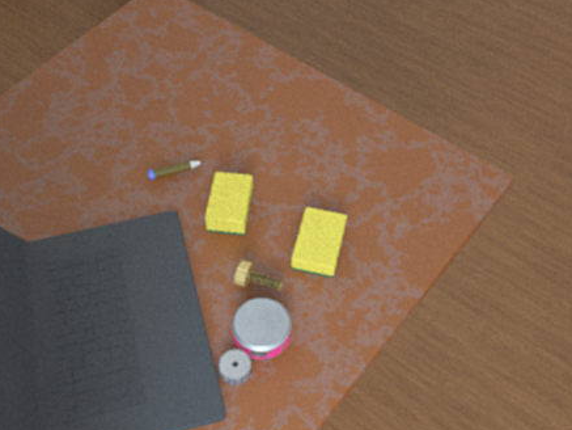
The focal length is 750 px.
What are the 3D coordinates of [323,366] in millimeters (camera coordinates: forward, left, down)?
(1053, -53, 214)

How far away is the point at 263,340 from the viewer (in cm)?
103.7

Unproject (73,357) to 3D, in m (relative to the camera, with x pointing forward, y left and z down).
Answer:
(1.045, 0.300, 0.201)

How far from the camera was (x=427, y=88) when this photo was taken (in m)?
2.348

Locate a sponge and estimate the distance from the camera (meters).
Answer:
[318, 241], 1.140 meters

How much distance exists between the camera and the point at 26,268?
1.124 m

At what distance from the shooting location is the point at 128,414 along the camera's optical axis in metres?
0.996

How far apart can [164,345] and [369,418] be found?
81.3 centimetres

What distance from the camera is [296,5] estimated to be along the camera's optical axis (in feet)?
8.452

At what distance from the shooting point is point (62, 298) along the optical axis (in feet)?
3.610

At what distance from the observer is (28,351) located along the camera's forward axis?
1029mm

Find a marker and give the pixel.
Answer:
[173,169]

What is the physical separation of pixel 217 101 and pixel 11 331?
1.827ft

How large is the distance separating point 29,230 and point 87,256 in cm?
12.0

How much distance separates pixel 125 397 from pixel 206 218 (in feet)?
0.988

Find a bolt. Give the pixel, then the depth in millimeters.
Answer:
[249, 275], 1109 millimeters

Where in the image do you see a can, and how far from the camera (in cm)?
[262, 328], 104.8 cm

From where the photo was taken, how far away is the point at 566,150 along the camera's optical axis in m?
2.203
